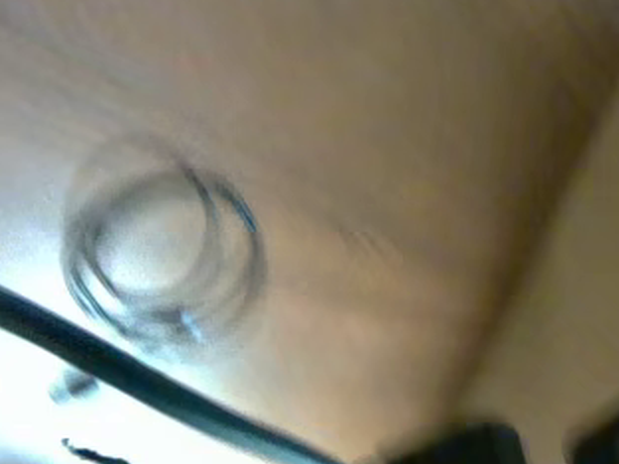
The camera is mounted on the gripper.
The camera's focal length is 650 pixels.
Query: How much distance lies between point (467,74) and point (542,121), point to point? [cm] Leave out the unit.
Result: 18.8
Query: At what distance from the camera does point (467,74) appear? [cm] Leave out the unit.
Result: 61.8
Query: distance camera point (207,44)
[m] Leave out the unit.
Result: 0.426
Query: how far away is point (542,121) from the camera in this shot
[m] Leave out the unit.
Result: 0.754
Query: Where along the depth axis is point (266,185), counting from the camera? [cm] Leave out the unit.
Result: 50.3
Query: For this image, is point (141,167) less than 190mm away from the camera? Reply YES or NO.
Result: NO.
